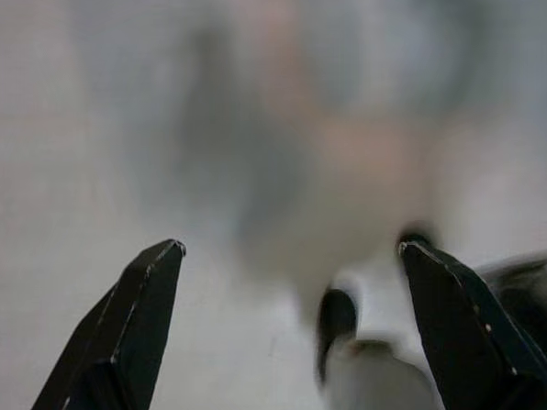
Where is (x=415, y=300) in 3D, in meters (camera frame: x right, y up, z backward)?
(0.040, -0.027, -0.104)

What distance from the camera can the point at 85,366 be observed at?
0.066 meters

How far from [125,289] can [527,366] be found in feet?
0.262

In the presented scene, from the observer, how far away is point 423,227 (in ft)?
1.995

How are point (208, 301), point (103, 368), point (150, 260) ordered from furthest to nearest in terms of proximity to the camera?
point (208, 301)
point (150, 260)
point (103, 368)

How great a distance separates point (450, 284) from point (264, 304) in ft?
1.725

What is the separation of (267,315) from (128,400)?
0.535m

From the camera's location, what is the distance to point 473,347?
0.075 meters

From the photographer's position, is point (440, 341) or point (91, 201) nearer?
point (440, 341)

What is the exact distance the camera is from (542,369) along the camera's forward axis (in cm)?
6.6

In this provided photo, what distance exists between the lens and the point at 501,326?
0.243ft

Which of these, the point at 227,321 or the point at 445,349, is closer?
the point at 445,349

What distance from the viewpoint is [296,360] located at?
58.4cm

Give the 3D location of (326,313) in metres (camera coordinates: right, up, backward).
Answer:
(0.078, -0.161, -0.553)

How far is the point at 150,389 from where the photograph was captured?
0.277 feet

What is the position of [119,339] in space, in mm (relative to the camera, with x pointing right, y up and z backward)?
(-29, -25, -70)

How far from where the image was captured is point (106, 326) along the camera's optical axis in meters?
0.072

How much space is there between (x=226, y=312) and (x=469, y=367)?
0.553m

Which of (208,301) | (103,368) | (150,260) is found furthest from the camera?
(208,301)

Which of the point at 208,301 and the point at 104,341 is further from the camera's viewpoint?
the point at 208,301

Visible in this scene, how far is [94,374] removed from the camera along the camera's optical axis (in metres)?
0.067
